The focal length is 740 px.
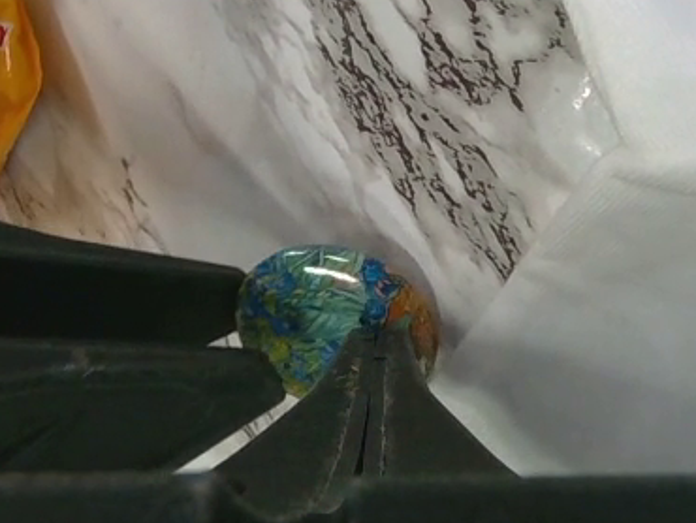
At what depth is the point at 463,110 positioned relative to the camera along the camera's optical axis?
128mm

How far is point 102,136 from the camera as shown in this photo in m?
0.221

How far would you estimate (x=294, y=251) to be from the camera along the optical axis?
0.153 metres

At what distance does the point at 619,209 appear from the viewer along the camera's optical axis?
99 mm

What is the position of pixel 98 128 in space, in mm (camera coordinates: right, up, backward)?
(-73, 39, -221)

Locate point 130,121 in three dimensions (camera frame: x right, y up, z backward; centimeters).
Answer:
(-5.9, 3.9, -20.7)

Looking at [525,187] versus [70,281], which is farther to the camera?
[70,281]

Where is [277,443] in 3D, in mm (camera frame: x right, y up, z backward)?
(-8, -22, -90)

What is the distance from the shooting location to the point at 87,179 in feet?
0.779

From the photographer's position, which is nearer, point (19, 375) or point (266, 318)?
point (19, 375)

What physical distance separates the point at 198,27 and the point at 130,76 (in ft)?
0.117

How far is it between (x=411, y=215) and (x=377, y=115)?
0.021 metres

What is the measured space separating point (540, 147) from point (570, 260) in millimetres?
19

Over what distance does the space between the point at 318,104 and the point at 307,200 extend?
0.075ft

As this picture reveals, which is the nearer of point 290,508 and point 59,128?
point 290,508

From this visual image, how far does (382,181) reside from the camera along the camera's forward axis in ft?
0.486

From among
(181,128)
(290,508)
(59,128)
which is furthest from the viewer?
(59,128)

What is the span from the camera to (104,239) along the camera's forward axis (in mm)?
243

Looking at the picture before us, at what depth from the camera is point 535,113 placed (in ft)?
0.388

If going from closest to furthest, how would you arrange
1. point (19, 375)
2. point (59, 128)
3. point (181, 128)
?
point (19, 375)
point (181, 128)
point (59, 128)

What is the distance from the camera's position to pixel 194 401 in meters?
0.135

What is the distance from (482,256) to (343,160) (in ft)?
0.122

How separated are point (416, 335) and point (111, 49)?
118mm
